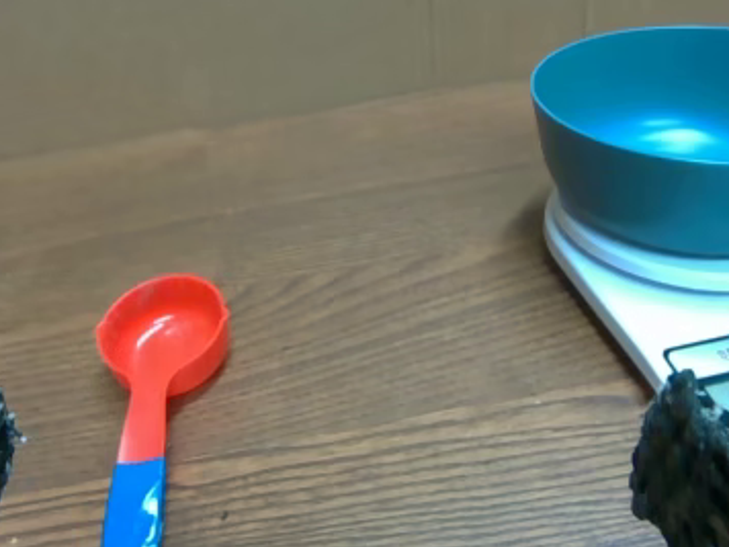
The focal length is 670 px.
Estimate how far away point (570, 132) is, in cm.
30.6
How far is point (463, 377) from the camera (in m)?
0.318
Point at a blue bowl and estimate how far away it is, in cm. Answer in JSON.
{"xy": [723, 130], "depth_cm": 39.2}
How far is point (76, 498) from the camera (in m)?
0.284
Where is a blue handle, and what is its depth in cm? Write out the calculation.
Pixel: (125, 509)
Edge pixels: (106, 502), (163, 506)
Size in pixels = sqrt((163 - 106)^2 + (506 - 502)^2) = 57 px
Physical size ≈ 2.4 cm
Depth = focal length * physical size / size in pixels = 670 * 2.4 / 57 = 28.2 cm
